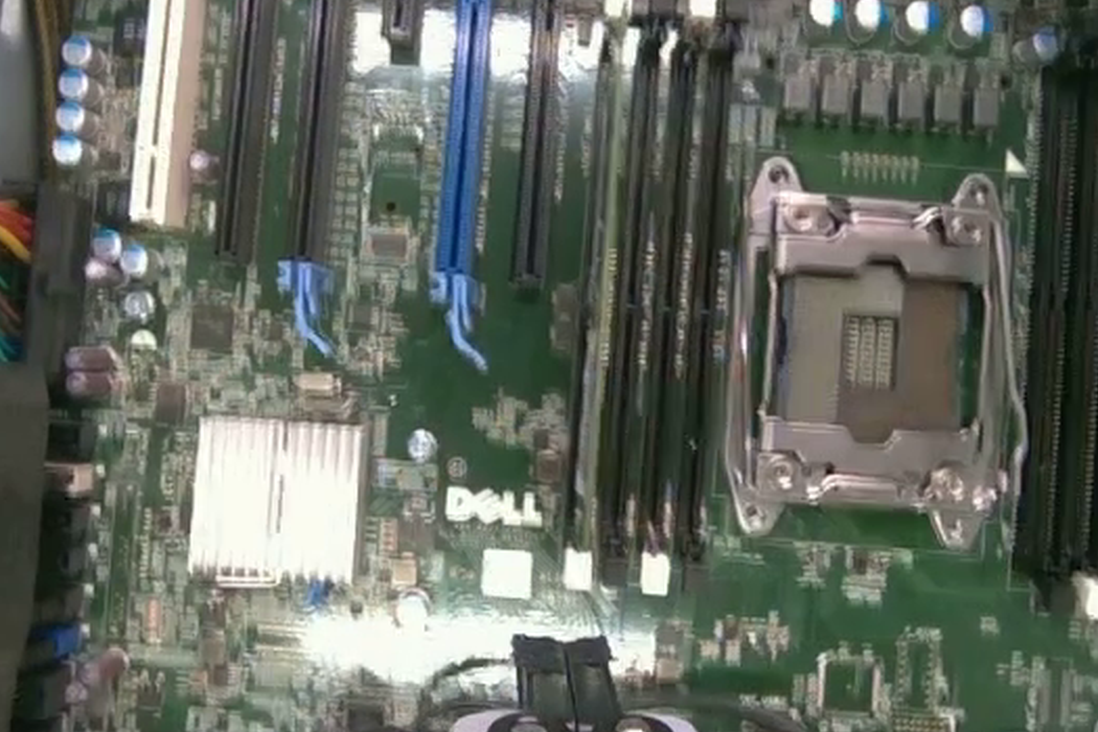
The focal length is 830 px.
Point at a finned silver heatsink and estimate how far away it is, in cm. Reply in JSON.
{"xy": [277, 515], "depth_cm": 22.3}
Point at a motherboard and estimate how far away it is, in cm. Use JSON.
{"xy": [638, 245], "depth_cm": 22.8}
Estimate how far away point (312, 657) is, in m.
0.227
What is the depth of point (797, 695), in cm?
22.5
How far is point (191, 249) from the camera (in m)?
0.231
